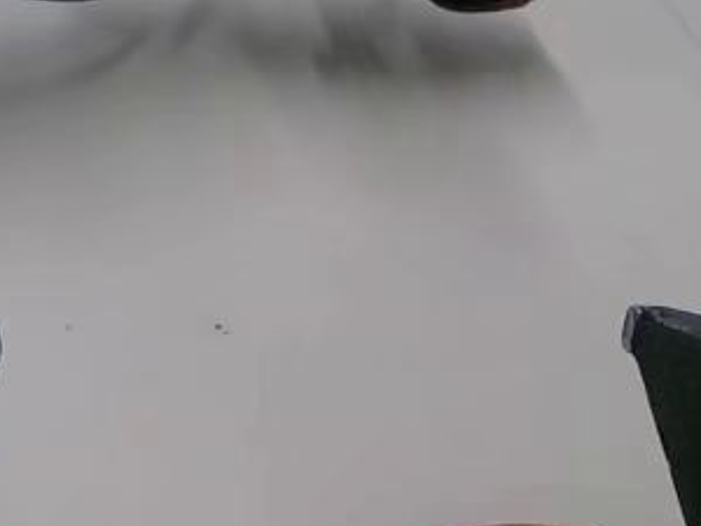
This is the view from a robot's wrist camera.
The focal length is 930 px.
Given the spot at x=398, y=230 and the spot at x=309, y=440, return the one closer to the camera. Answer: the spot at x=309, y=440
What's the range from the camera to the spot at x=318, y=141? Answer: 347 millimetres
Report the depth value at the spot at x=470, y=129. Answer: 364 millimetres
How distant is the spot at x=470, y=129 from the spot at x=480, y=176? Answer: 24 millimetres
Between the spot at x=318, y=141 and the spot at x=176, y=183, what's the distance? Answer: 58 millimetres
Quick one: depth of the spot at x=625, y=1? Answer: 441 millimetres
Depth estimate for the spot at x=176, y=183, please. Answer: 322 millimetres
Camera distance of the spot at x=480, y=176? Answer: 349 millimetres
